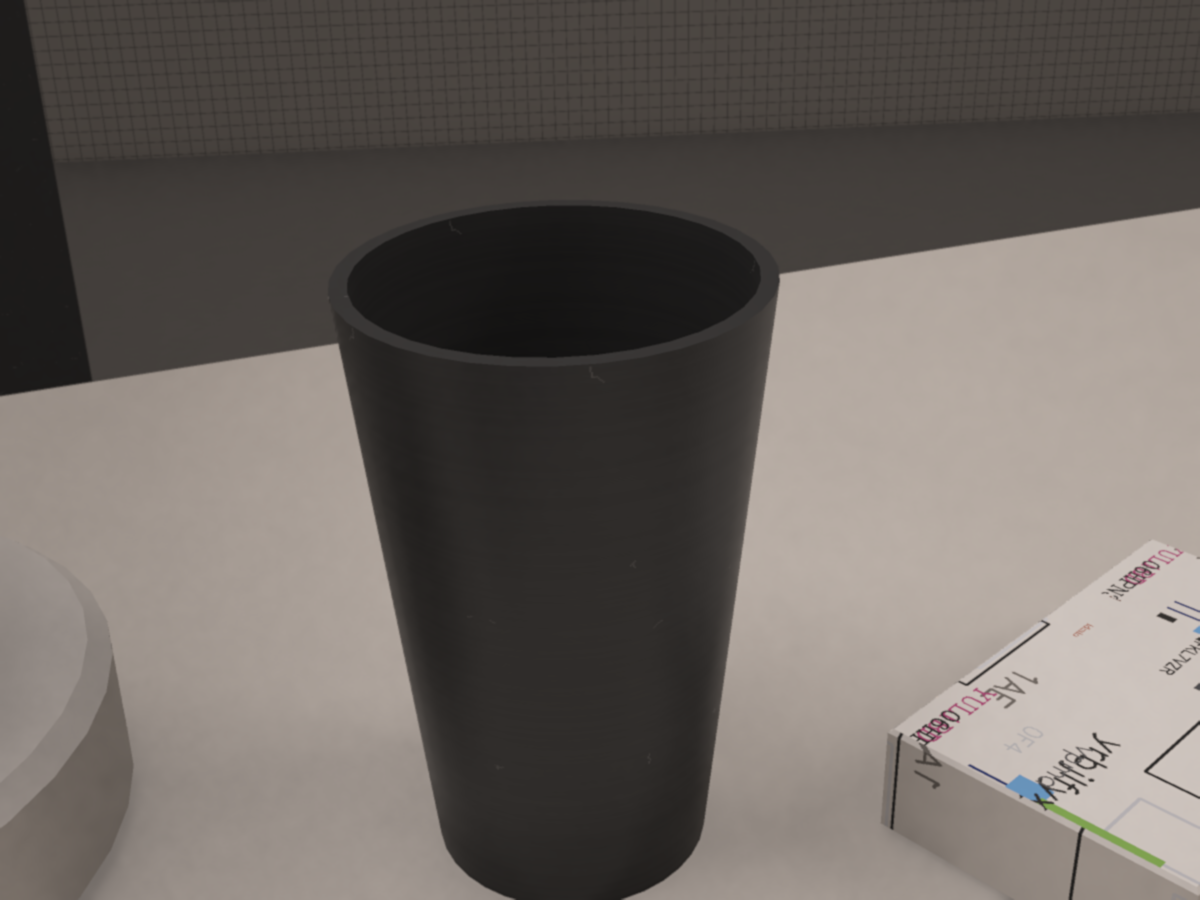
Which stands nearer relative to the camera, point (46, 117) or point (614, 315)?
point (614, 315)

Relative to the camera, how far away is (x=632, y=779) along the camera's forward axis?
0.919ft

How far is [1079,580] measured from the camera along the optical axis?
0.39 metres

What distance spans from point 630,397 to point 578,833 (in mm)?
88

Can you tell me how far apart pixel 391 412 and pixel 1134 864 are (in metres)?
0.14

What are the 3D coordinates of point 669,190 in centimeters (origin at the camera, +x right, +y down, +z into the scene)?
(14.9, -55.8, 350.7)

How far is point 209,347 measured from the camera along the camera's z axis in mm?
2807

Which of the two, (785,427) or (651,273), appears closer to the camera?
(651,273)

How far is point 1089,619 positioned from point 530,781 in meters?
0.13

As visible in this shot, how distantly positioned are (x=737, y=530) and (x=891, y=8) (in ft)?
12.18

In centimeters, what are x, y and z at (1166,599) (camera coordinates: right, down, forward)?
(11.7, 3.1, 33.8)

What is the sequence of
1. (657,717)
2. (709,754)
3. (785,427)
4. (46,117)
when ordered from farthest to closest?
(46,117) → (785,427) → (709,754) → (657,717)

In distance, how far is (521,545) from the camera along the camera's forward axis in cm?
25.0

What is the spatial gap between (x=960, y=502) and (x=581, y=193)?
3132 mm

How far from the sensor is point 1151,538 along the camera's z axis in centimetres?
40.4

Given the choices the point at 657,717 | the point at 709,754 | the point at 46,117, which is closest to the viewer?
the point at 657,717

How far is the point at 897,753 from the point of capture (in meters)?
0.30

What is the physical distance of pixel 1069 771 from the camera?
28.9 centimetres

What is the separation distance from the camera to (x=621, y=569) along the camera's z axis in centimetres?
25.4

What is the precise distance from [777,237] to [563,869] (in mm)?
3011

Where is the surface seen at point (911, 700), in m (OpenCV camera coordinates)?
(0.066, 0.053, 0.347)

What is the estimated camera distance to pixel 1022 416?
466mm
